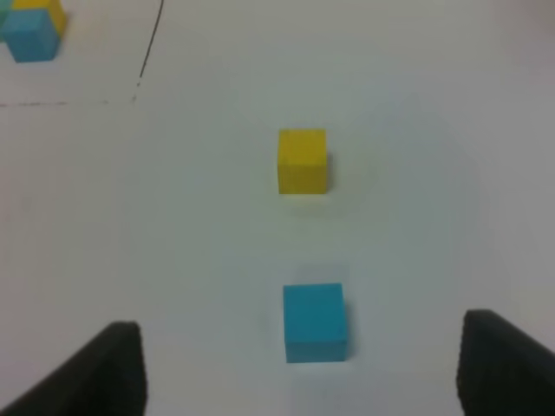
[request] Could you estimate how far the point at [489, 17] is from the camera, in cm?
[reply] Around 60.7 centimeters.
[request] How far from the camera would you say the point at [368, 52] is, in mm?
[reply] Around 574 millimeters.
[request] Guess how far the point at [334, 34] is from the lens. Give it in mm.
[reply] Around 598 millimeters.
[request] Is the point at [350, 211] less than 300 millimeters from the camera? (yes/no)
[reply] No.
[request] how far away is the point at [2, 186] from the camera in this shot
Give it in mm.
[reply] Around 470 millimeters.
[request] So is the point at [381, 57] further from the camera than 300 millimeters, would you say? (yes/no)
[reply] Yes.
